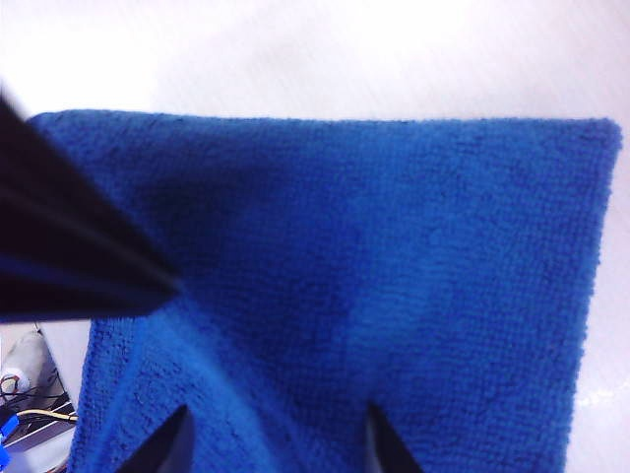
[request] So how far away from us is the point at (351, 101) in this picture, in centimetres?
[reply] 14.2 cm
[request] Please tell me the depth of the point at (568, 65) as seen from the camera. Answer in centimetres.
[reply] 12.8 cm
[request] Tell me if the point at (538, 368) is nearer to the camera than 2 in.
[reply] Nope
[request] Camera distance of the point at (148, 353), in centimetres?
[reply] 13.8 cm
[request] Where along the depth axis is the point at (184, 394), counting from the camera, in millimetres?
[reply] 132 mm
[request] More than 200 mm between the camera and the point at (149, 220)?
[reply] Nope
